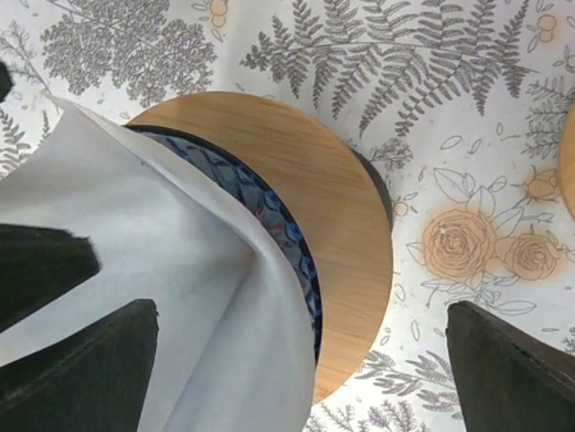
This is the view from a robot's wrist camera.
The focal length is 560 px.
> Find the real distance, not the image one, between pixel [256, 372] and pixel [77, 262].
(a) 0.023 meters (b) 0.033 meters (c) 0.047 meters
c
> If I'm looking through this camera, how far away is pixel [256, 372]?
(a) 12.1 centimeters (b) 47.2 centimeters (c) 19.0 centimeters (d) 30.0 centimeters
a
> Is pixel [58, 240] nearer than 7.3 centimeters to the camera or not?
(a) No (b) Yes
a
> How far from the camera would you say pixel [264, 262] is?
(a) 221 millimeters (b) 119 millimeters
b
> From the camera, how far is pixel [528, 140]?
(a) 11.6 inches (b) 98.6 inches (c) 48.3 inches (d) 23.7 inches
a
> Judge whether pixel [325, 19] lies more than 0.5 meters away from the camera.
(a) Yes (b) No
b
